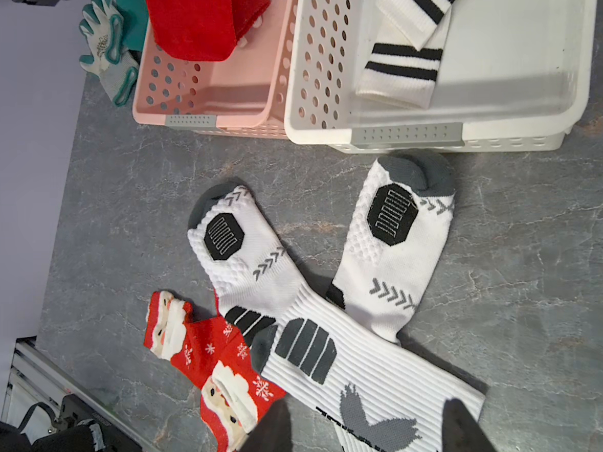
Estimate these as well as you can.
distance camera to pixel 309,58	29.8 centimeters.
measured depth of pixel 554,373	21.9 centimeters.
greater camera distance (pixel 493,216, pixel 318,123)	Pixel 318,123.
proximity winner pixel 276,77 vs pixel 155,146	Pixel 276,77.
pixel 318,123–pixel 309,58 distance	5.1 centimeters.
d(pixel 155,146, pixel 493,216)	47.0 centimeters.
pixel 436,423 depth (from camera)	26.6 centimeters.
